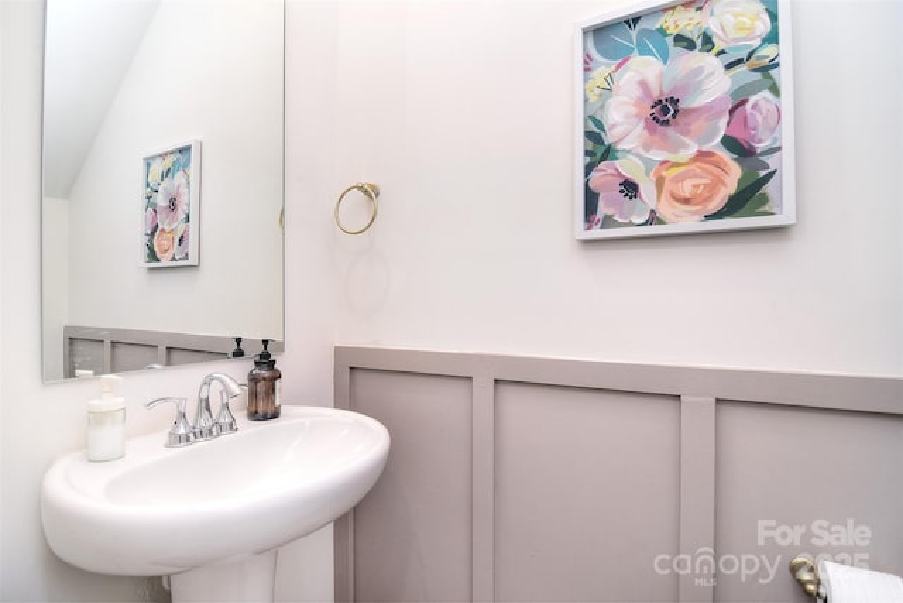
[INFO] direct distance point (470, 92)–the dark soap bottle at (264, 387) (inches): 35
[INFO] farthest of the white soap dispenser and the dark soap bottle: dark soap bottle
[INFO] point (470, 92) depth from viewpoint (inches): 54
[INFO] viewer distance to point (119, 315) (inches): 43
[INFO] camera depth of point (453, 270) (inches): 55
[INFO] point (649, 367) camera range (inches): 45
